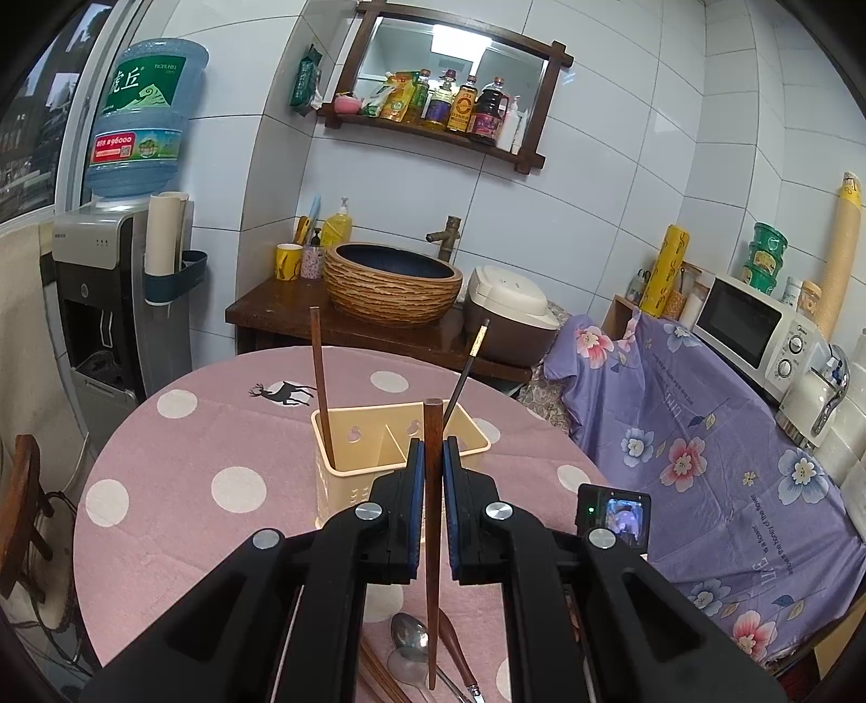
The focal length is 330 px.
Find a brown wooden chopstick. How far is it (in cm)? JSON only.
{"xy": [432, 546], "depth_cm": 12.3}
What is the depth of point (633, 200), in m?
1.023
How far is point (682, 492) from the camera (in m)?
0.643
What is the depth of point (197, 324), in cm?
76.7
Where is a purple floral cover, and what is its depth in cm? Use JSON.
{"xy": [704, 444], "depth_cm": 63.8}
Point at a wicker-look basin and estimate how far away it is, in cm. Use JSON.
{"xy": [393, 284], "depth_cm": 72.8}
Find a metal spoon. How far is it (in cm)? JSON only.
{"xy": [409, 638], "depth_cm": 21.7}
